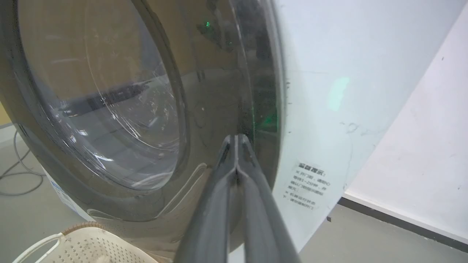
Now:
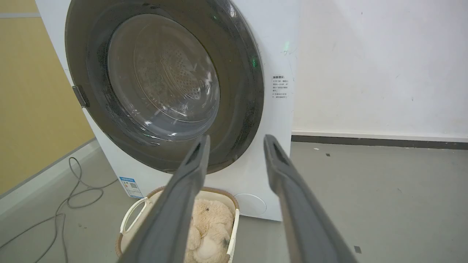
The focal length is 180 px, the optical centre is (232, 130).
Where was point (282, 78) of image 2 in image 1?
[319, 174]
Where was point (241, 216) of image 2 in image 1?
out of view
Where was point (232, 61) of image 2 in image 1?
[215, 109]
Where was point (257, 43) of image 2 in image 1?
[290, 83]
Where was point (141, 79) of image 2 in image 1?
[79, 67]
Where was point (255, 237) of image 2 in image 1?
out of view
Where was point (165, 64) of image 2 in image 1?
[115, 56]
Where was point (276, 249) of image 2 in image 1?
out of view
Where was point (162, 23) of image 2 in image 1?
out of view
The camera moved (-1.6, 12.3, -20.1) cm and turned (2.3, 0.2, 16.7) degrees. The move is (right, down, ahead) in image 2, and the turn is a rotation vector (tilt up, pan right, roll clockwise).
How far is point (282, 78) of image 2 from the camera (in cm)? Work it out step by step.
In image 1: (319, 174)
Lens distortion: small
Without the rotation = (319, 174) rotated by (-2.3, -0.2, -16.7) degrees = (329, 154)
Disparity in y = 154 - 78 = 76 px
Pixels from centre = 154 - 130 = 24 px
Depth = (focal length * move down - pixels from centre * move ahead) / disparity = (180 * 12.3 - 24 * (-20.1)) / 76 = (2214 - (-482.4)) / 76 = 2696.4 / 76 = 35.5 cm
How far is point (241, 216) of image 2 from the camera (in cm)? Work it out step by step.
In image 1: out of view, so can't triangulate
Depth ~ 63.6 cm
